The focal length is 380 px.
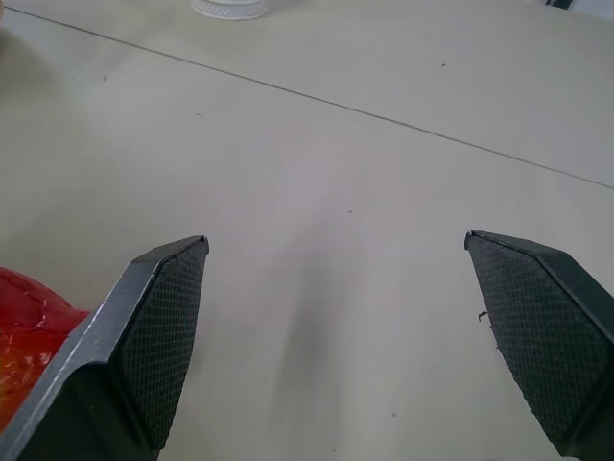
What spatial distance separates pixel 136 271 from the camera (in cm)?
7.0

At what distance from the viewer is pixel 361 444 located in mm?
125

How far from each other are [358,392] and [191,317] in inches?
3.05

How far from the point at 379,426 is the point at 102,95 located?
0.745ft

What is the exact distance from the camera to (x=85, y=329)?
60 millimetres

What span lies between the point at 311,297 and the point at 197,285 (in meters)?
0.07

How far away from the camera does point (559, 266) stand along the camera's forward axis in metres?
0.07

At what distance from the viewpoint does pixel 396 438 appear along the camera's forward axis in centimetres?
12.7

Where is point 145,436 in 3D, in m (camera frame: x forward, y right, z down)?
(0.064, -0.027, 0.035)

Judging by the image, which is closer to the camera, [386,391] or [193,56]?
[386,391]

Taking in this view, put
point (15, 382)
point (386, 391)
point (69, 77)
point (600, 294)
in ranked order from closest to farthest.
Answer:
point (600, 294) < point (15, 382) < point (386, 391) < point (69, 77)

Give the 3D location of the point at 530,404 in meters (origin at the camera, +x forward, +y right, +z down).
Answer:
(0.074, 0.045, 0.035)

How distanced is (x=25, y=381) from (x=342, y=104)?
223mm

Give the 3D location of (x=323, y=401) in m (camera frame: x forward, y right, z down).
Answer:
(0.132, 0.008, 0.060)

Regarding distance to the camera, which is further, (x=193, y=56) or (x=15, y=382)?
(x=193, y=56)

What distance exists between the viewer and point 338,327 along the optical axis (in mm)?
152

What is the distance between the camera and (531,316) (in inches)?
2.86

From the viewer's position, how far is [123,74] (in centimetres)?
23.9

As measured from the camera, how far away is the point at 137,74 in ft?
0.79

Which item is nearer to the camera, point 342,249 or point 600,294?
point 600,294

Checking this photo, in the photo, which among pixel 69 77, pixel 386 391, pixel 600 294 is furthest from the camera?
pixel 69 77

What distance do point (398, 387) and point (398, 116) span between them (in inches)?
7.10

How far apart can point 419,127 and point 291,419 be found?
7.87 inches
